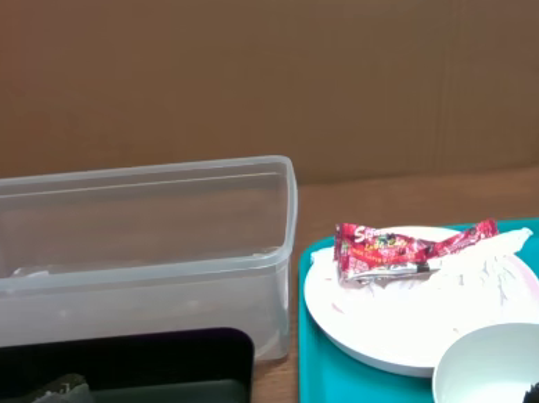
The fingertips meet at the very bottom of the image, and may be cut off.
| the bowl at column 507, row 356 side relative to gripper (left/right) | right |
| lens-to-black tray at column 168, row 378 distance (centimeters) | 31.4 |
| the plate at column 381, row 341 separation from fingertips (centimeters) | 23.0 |
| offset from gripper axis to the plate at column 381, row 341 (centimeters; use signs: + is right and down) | 5.0, 13.0 |
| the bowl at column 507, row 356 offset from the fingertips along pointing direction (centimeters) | 14.6 |
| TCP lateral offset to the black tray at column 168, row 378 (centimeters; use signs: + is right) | -9.9 |
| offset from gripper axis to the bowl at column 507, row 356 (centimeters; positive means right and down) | 12.2, 11.3 |
